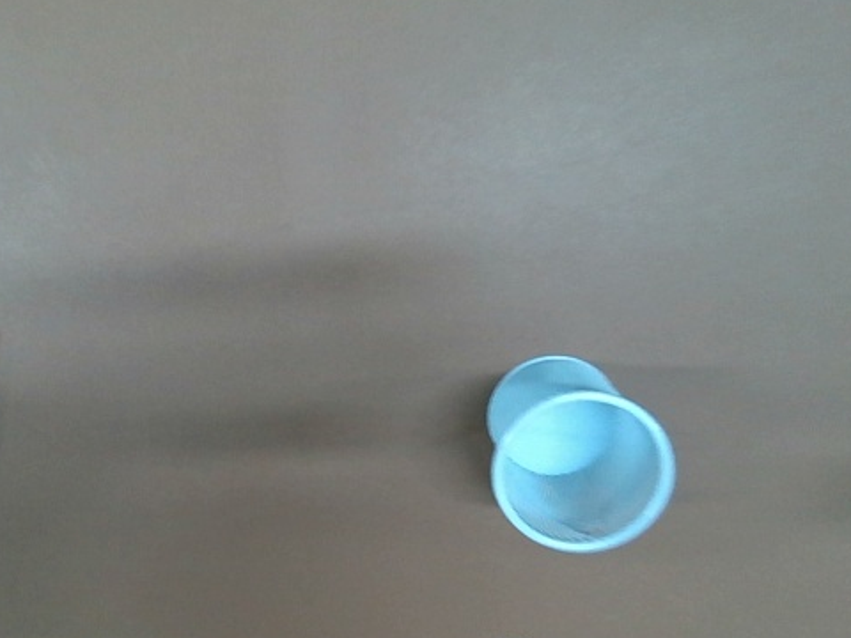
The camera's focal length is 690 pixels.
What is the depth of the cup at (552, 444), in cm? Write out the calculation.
Physical size ≈ 12.3 cm
Edge pixels: (493, 393), (648, 526)
Size in the image = sqrt((648 - 493)^2 + (526 - 393)^2) = 204 px
Depth = focal length * physical size / size in the image = 690 * 12.3 / 204 = 41.6 cm
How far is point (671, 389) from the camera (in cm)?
43.1
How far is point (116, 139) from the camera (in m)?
0.442
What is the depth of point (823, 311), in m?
0.405
